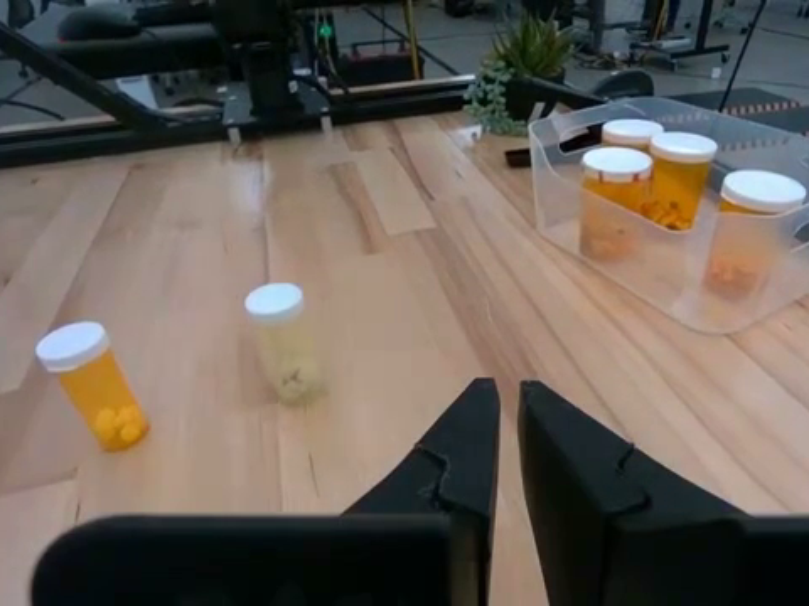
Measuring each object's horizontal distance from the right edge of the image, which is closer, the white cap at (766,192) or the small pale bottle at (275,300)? the white cap
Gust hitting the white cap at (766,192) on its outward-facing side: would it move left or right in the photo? left
